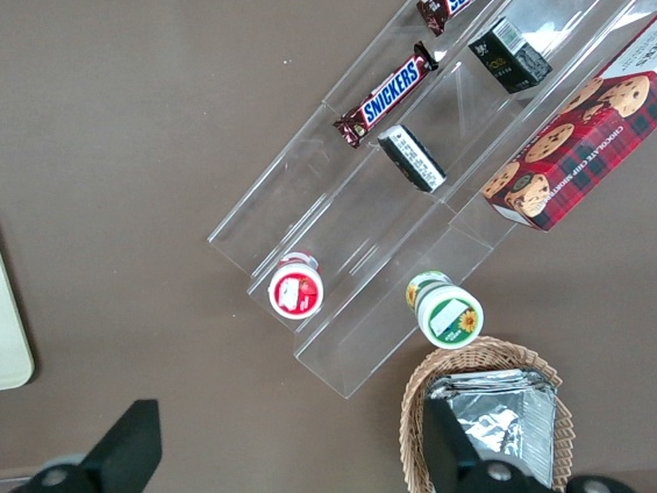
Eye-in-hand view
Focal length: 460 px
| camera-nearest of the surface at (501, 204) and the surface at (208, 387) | surface at (501, 204) |
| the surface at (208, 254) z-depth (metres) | 0.62 |
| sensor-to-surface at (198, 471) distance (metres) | 0.67 |
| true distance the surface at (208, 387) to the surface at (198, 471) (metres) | 0.13 |
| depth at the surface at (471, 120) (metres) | 0.59 |
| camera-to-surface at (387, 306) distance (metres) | 0.61 |
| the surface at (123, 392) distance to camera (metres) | 0.65 |
